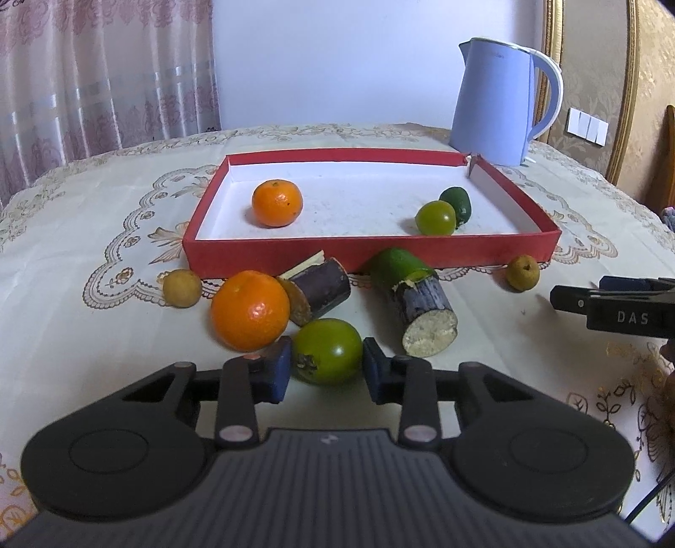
Q: If this image were projected onto a thin screen and watched from behind the screen, would the round glossy orange @ [276, 202] appear to the left or right of the dark green oval fruit @ [456, 200]?
A: right
Q: From the camera's angle, does the smooth green tomato @ [436, 217] head right if it's pushed at the round glossy orange @ [276, 202]?
A: no
Q: Viewed in portrait after an anticlockwise quarter-turn, does the dark green oval fruit @ [456, 200] lie toward the bottom or top?
A: top
